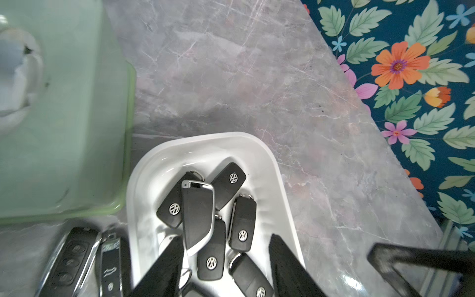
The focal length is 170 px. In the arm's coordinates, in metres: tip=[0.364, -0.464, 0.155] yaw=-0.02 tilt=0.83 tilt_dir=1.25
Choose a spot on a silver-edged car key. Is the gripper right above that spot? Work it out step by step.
Silver-edged car key: pixel (198, 216)
Spot straight below the gripper: (201, 225)
Offset right in the picture ~ -0.004 m
Offset up in the picture ~ 0.009 m
Picture right, in the arm's axes = (cos(yaw), sin(yaw)) = (cos(-0.02), sin(-0.02)) = (1.000, -0.020)
Picture up, in the arm's axes = (-sin(yaw), cos(yaw)) = (0.020, 1.000)
Move = offset right * picture right + offset up * picture up = -0.004 * (1.000, -0.020) + 0.009 * (0.020, 1.000) = (-0.004, 0.009) m
Target = tip + move = (0.364, -0.464) + (-0.004, 0.009) = (0.360, -0.455) m
Length of the move = sqrt((-0.004)**2 + 0.009**2) = 0.010 m
Lined up (within 0.02 m)? 0.010 < 0.02, so yes
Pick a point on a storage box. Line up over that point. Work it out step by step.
Storage box: pixel (262, 171)
Spot straight below the gripper: (201, 225)
Offset right in the picture ~ 0.079 m
Offset up in the picture ~ 0.062 m
Picture right, in the arm's axes = (cos(yaw), sin(yaw)) = (cos(-0.02), sin(-0.02)) = (1.000, -0.020)
Picture up, in the arm's axes = (-sin(yaw), cos(yaw)) = (0.020, 1.000)
Move = offset right * picture right + offset up * picture up = 0.079 * (1.000, -0.020) + 0.062 * (0.020, 1.000) = (0.080, 0.060) m
Target = tip + move = (0.364, -0.464) + (0.080, 0.060) = (0.444, -0.404) m
Length of the move = sqrt(0.080**2 + 0.060**2) = 0.100 m
Lined up before the move (within 0.02 m)? 0.100 >= 0.02, so no
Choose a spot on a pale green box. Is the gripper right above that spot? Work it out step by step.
Pale green box: pixel (64, 129)
Spot straight below the gripper: (201, 225)
Offset right in the picture ~ -0.107 m
Offset up in the picture ~ 0.066 m
Picture right, in the arm's axes = (cos(yaw), sin(yaw)) = (cos(-0.02), sin(-0.02)) = (1.000, -0.020)
Picture up, in the arm's axes = (-sin(yaw), cos(yaw)) = (0.020, 1.000)
Move = offset right * picture right + offset up * picture up = -0.107 * (1.000, -0.020) + 0.066 * (0.020, 1.000) = (-0.106, 0.068) m
Target = tip + move = (0.364, -0.464) + (-0.106, 0.068) = (0.258, -0.396) m
Length of the move = sqrt((-0.106)**2 + 0.068**2) = 0.126 m
Lined up (within 0.02 m)? 0.126 >= 0.02, so no
